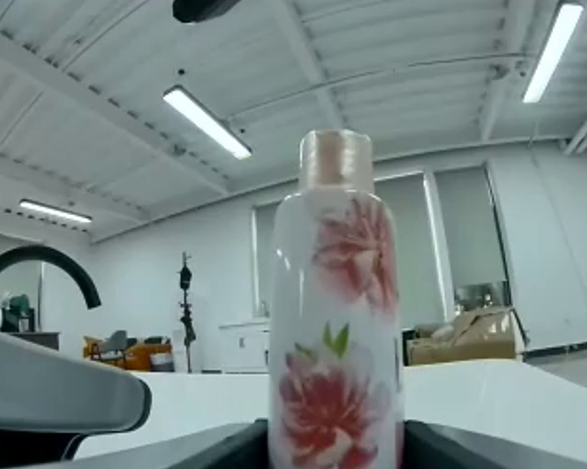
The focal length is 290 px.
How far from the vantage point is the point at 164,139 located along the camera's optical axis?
331.8 centimetres

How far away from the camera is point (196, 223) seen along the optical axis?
15.697 ft

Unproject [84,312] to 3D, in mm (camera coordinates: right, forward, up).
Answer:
(-4261, 5101, -1406)

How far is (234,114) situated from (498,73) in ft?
8.08

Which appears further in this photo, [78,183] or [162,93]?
[78,183]

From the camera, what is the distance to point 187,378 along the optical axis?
34.98 inches

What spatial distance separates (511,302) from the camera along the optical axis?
279.7cm

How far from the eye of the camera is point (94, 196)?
14.200 feet

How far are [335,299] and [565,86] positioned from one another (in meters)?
4.01

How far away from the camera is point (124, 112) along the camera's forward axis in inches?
110.84

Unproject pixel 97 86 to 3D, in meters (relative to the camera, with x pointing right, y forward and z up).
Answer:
(-1.871, 2.434, 1.446)

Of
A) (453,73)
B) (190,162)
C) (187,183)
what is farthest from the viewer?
(187,183)

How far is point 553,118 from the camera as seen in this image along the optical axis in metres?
2.72

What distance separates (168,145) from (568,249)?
16.403ft

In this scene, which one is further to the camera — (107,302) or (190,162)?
(107,302)

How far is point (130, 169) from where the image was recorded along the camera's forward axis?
12.833 ft

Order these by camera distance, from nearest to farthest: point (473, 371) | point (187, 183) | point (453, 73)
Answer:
point (473, 371) → point (453, 73) → point (187, 183)

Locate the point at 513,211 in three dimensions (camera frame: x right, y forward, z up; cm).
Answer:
(274.5, 301.1, 38.1)

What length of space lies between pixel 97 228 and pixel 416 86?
20.232 ft

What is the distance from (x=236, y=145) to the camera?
10.061ft

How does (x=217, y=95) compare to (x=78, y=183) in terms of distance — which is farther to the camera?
(x=78, y=183)

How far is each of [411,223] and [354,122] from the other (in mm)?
1492

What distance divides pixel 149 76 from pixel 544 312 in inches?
191.67
